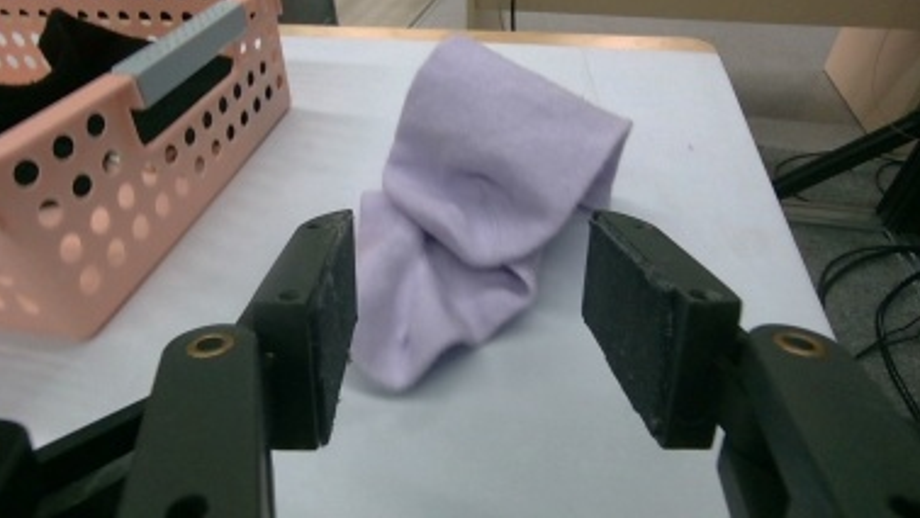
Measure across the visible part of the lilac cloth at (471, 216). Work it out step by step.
Actual span: about 13.1 cm
Edge pixels: (382, 390), (543, 78)
Span in the image = sqrt((543 - 382)^2 + (390 - 78)^2) = 351 px
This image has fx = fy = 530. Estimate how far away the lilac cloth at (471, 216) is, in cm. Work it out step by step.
Depth = focal length * actual span / span in the image = 530 * 13.1 / 351 = 19.8 cm
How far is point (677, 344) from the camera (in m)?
0.07
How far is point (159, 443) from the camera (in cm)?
5.3
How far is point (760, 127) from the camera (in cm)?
161.1
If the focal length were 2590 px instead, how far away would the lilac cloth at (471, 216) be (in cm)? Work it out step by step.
Depth = focal length * actual span / span in the image = 2590 * 13.1 / 351 = 96.7 cm
